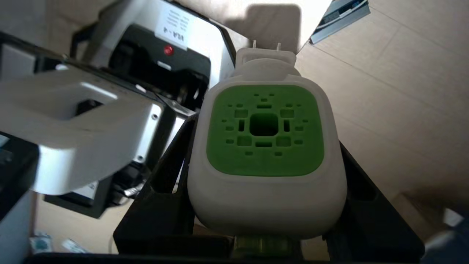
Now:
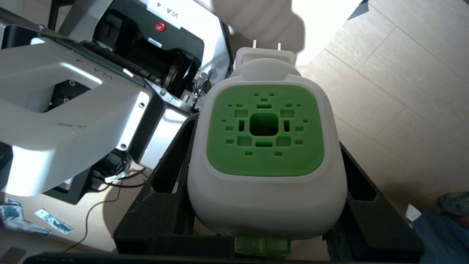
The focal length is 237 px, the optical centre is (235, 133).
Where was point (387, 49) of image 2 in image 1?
[395, 48]
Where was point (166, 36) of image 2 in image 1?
[175, 58]
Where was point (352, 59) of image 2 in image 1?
[360, 62]
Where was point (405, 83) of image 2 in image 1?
[421, 80]
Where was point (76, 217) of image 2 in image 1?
[101, 246]
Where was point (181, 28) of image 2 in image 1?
[188, 48]
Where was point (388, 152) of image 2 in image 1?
[414, 155]
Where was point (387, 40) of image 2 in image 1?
[395, 40]
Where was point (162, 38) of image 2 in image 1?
[170, 61]
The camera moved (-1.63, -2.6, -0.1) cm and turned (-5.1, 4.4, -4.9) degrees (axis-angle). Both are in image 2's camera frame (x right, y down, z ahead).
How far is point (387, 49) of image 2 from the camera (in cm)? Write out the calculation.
Match in image 1: (395, 48)
Lens distortion: small
With the camera's turn undone = (395, 48) rotated by (5.1, -4.4, 4.9) degrees = (382, 41)
Parallax in y = 41 − 49 = -8 px, too small to triangulate
Depth ≈ 88.1 cm
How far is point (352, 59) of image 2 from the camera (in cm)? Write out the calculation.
Match in image 1: (360, 62)
Lens distortion: small
With the camera's turn undone = (360, 62) rotated by (5.1, -4.4, 4.9) degrees = (347, 52)
Parallax in y = 52 − 59 = -7 px, too small to triangulate
Depth ≈ 90.5 cm
